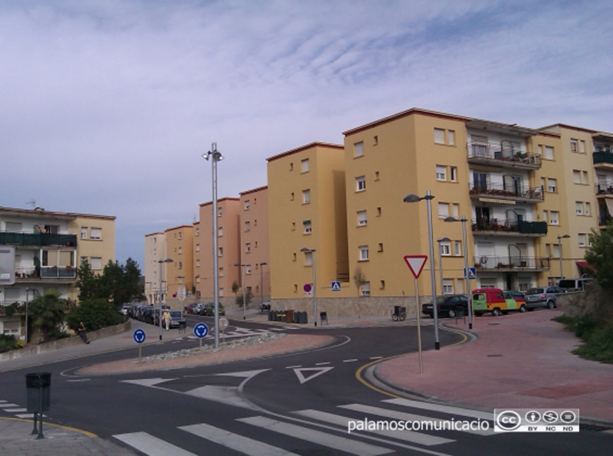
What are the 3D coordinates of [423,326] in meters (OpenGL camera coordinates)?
(6.66, -5.59, -33.84)

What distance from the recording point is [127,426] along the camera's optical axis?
9836mm

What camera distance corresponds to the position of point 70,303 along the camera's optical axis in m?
48.3

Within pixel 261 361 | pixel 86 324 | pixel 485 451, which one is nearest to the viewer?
pixel 485 451

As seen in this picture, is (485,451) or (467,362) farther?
(467,362)

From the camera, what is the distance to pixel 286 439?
842 centimetres

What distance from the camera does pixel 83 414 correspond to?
37.2 feet

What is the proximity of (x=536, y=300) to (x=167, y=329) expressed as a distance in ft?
91.2

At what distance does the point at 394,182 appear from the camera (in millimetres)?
46125

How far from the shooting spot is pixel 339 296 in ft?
166

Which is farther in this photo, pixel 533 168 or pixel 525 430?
pixel 533 168

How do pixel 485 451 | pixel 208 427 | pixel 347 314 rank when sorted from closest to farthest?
pixel 485 451 → pixel 208 427 → pixel 347 314

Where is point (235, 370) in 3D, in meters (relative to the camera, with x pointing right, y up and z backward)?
(-2.21, -4.44, -18.52)

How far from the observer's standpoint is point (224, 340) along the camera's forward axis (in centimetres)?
3219

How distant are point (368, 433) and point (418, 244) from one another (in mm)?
35792

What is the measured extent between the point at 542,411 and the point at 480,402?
129 centimetres

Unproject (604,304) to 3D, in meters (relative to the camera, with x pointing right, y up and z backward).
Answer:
(11.52, -2.96, -22.98)

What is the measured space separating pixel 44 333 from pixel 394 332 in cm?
2560

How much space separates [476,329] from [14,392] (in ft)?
67.4

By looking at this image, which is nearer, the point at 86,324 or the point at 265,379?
the point at 265,379

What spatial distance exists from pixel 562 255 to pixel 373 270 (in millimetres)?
18861

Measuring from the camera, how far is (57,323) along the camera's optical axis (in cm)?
4175

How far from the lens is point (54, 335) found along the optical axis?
40938mm
